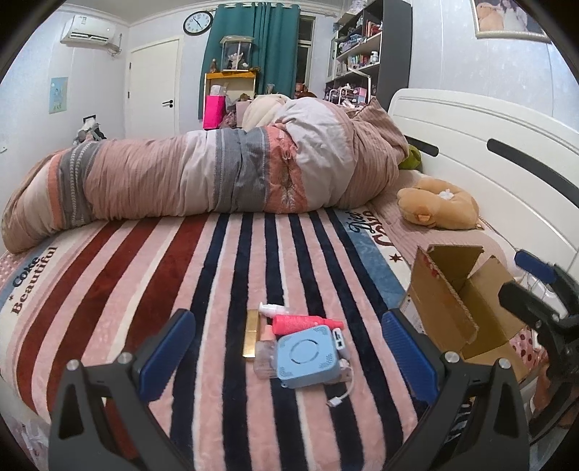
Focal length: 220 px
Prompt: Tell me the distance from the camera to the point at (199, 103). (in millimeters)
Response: 2274

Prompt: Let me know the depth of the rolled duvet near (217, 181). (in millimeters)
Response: 554

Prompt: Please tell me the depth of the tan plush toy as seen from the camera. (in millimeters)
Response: 498

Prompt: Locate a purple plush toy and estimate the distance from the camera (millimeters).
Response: No purple plush toy in this image

